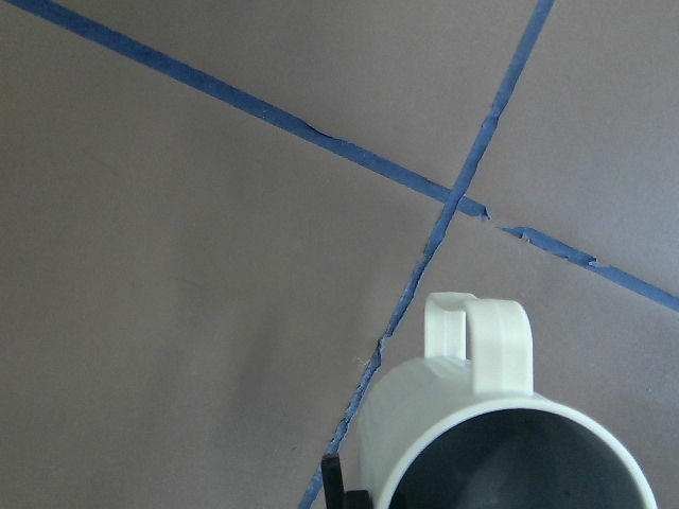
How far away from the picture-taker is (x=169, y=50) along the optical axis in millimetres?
272

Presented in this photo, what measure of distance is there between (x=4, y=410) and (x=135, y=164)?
174 mm

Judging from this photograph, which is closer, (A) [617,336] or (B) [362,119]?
(B) [362,119]

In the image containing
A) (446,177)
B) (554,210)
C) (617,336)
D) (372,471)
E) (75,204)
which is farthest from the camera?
(617,336)

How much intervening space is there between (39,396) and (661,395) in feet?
1.525

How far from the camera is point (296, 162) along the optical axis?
0.301m

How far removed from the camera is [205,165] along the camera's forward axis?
291 mm

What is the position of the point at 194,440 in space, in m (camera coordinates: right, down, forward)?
(-0.098, 0.124, 0.334)

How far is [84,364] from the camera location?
0.306m

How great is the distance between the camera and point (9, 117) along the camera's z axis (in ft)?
0.871

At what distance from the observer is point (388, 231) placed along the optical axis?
324 millimetres

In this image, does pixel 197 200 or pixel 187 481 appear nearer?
pixel 197 200

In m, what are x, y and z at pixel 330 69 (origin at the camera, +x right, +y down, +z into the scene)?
(-0.006, -0.111, 0.291)

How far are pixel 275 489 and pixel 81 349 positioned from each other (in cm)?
16.6

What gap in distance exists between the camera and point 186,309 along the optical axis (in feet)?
1.018

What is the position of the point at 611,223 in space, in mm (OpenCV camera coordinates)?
(195, -25, 355)

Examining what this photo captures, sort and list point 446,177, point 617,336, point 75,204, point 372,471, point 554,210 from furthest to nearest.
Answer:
point 617,336 > point 554,210 > point 446,177 > point 75,204 > point 372,471

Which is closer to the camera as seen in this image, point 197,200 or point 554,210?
point 197,200

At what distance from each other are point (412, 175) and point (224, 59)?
0.132 meters

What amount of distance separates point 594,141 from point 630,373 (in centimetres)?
19.1

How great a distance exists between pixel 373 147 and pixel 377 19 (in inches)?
2.89

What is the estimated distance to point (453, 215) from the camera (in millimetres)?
329

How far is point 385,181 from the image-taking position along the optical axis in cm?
31.4
